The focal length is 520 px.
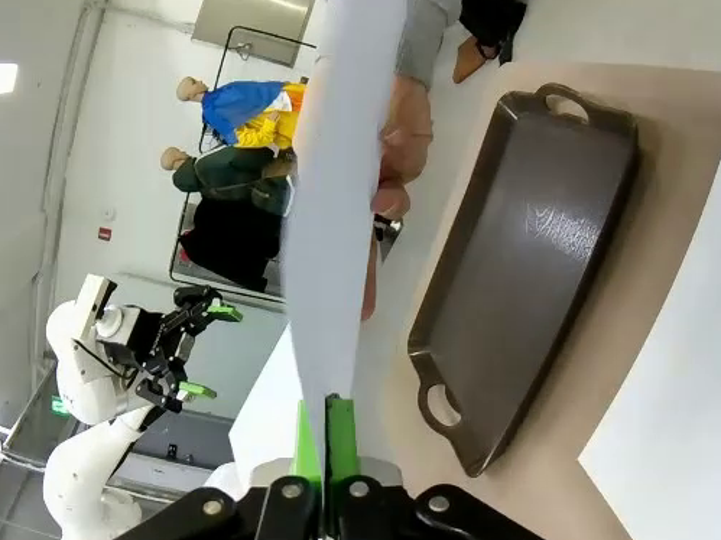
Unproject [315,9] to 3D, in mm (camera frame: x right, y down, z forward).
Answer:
(-324, -2040, 3723)

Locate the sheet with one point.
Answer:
(344, 204)

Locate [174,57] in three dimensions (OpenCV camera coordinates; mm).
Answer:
(-1432, -1675, 3661)

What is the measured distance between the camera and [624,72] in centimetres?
44.1

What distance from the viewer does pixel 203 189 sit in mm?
3359

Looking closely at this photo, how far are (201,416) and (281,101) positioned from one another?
3.283 meters

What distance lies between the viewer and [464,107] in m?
3.067

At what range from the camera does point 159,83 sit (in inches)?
145.87

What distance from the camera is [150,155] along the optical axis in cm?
388.8

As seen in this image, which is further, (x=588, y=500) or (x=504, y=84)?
(x=504, y=84)

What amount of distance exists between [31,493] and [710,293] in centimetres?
402.6

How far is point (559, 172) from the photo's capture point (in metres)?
0.522

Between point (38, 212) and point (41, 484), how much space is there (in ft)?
6.786

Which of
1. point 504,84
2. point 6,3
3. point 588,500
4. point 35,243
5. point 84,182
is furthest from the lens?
point 84,182

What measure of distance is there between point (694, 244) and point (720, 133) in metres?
0.089

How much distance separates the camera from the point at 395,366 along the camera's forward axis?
85.1cm

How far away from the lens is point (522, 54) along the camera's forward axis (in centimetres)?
248.1

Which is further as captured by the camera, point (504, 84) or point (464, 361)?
point (504, 84)
